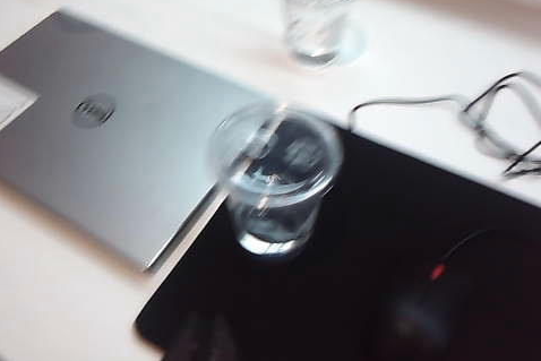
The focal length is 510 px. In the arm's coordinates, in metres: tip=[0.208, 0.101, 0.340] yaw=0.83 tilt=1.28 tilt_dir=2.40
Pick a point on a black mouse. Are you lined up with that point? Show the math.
Black mouse: pixel (411, 340)
Spot straight below the gripper: below the picture
Offset right in the picture ≈ 0.119 m
Offset up in the picture ≈ 0.108 m
Picture right, in the arm's axes = (cos(yaw), sin(yaw)) = (cos(0.83), sin(0.83)) = (0.675, 0.738)
Picture up, in the arm's axes = (-sin(yaw), cos(yaw)) = (-0.738, 0.675)
Move = offset right · picture right + offset up · picture up = 0.119 · (0.675, 0.738) + 0.108 · (-0.738, 0.675) = (0.001, 0.161) m
New position = tip + move = (0.208, 0.101) + (0.001, 0.161) = (0.209, 0.262) m
Distance to move = √(0.001² + 0.161²) = 0.161 m
Lined up (within 0.02 m)? 0.161 ≥ 0.02, so no
